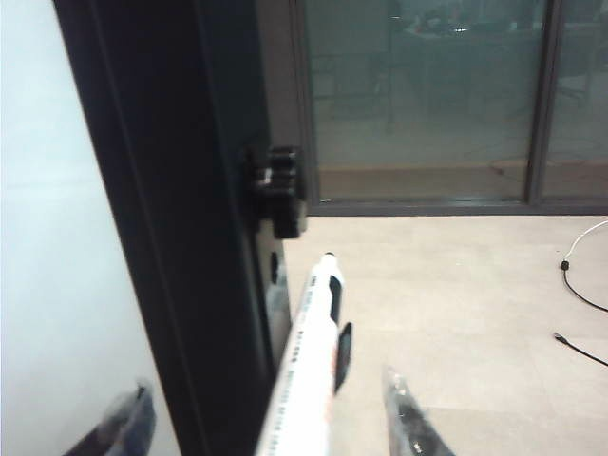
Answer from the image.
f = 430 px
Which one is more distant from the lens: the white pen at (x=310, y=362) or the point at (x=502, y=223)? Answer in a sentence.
The point at (x=502, y=223), it's more distant.
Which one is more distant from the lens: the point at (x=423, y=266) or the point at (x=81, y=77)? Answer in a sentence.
The point at (x=423, y=266), it's more distant.
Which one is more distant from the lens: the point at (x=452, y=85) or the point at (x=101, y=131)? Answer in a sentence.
The point at (x=452, y=85), it's more distant.
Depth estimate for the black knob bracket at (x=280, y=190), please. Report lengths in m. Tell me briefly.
Looks like 0.095 m.
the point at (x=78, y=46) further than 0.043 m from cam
Yes.
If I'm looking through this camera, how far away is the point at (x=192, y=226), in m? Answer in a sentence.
The depth is 0.090 m.
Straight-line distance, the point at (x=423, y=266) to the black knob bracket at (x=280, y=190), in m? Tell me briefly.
About 1.689 m, straight-line.
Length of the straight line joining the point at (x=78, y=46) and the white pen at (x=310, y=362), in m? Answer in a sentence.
It's about 0.087 m.
